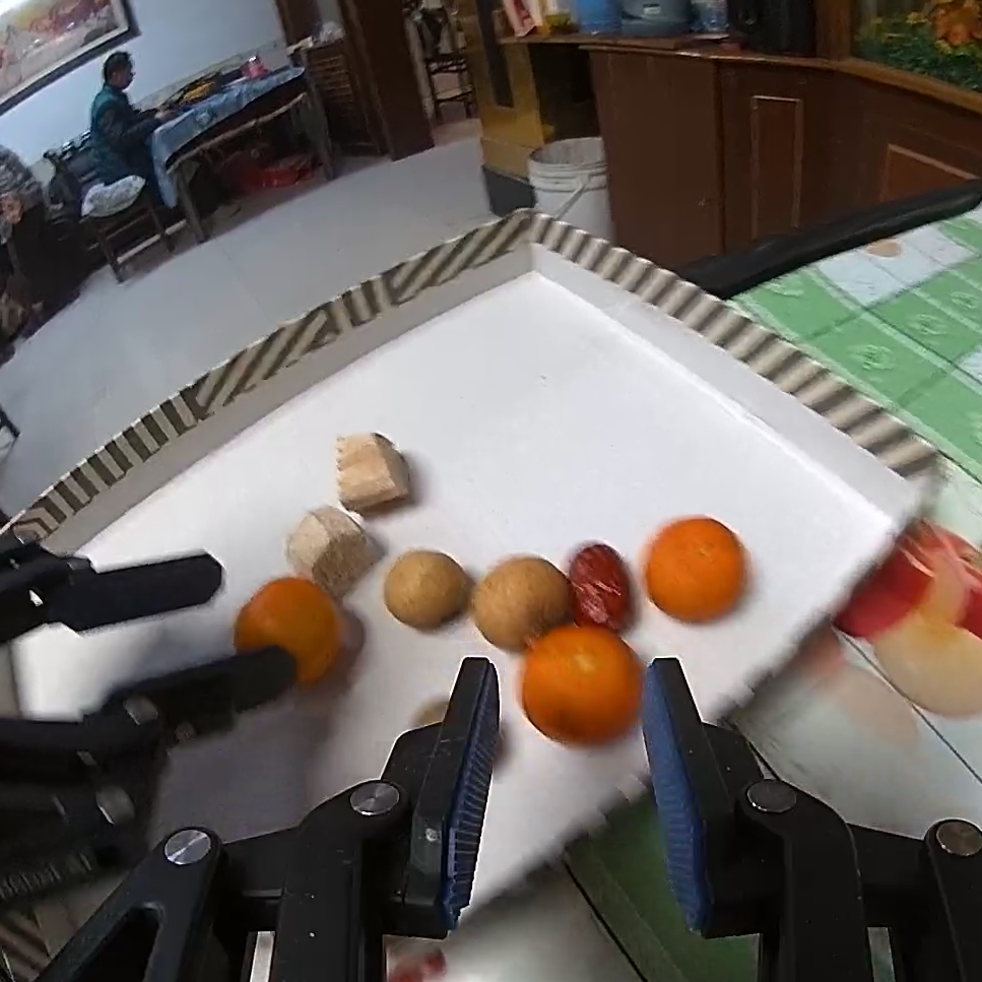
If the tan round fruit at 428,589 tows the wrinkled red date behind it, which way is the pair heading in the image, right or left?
Left
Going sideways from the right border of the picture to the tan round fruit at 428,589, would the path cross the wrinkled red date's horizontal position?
Yes
